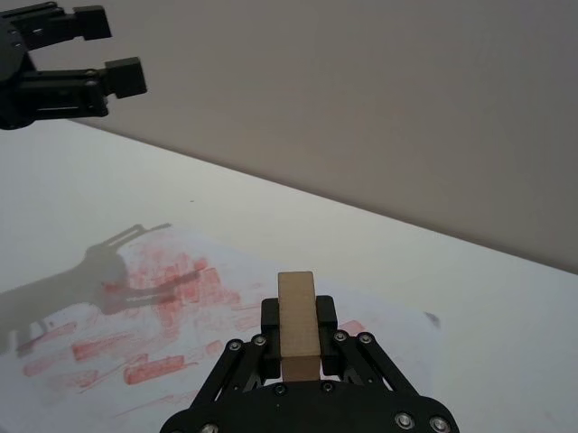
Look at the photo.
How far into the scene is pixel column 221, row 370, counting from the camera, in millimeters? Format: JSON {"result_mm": 130}
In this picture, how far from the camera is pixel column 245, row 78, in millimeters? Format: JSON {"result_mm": 404}
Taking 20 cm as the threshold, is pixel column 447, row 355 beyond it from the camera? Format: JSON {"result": true}
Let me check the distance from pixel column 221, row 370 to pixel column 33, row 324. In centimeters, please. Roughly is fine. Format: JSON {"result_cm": 23}
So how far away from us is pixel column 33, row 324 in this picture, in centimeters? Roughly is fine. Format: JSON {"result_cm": 27}
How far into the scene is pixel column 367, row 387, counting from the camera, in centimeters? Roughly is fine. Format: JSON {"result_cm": 11}
